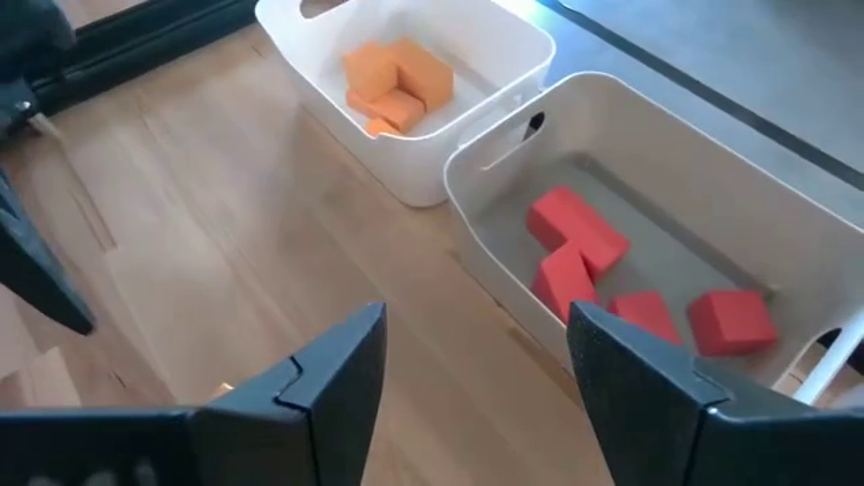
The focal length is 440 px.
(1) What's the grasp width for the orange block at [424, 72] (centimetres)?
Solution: Around 3.6 cm
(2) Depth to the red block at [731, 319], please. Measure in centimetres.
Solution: Around 24.4 cm
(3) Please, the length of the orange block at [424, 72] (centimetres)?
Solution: Around 6.5 cm
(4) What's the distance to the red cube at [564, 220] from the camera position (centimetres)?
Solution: Around 28.1 cm
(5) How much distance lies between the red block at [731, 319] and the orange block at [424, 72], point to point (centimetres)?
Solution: Around 27.7 cm
